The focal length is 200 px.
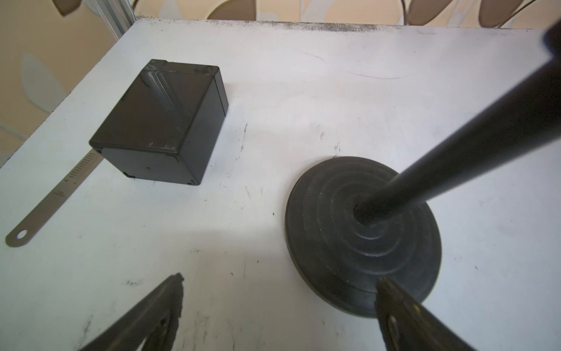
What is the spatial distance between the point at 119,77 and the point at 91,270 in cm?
24.2

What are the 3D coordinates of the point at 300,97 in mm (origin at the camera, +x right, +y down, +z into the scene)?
(25, -88, 235)

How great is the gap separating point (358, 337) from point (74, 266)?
0.200 metres

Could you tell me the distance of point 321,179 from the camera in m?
0.156

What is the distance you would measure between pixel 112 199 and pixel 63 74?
8.59 inches

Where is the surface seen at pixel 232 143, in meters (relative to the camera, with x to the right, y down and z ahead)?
(-0.048, -0.030, 0.198)

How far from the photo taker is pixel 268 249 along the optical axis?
5.79 inches

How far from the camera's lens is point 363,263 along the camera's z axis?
0.412ft

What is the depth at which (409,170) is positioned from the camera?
0.089 m

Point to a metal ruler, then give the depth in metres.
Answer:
(52, 203), 0.166 metres

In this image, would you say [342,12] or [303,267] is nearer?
[303,267]

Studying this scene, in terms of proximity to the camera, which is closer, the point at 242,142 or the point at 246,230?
the point at 246,230

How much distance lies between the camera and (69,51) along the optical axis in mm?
263

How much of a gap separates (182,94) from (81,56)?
0.243m

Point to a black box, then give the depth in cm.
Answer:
[160, 121], 15.4 cm

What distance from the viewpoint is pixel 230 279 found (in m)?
0.137

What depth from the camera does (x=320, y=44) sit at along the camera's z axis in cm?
30.2

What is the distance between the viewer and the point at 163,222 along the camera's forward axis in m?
0.158

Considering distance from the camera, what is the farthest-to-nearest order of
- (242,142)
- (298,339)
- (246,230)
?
1. (242,142)
2. (246,230)
3. (298,339)
